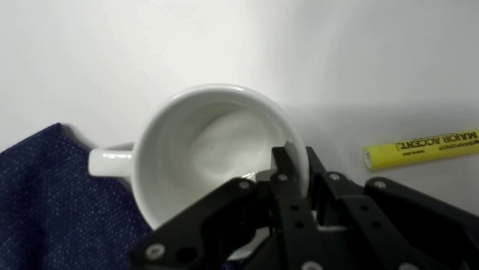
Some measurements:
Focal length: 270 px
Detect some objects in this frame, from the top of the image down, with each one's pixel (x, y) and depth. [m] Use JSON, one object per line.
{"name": "yellow highlighter", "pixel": [377, 156], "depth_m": 0.210}
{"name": "dark blue cloth", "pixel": [54, 215], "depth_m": 0.210}

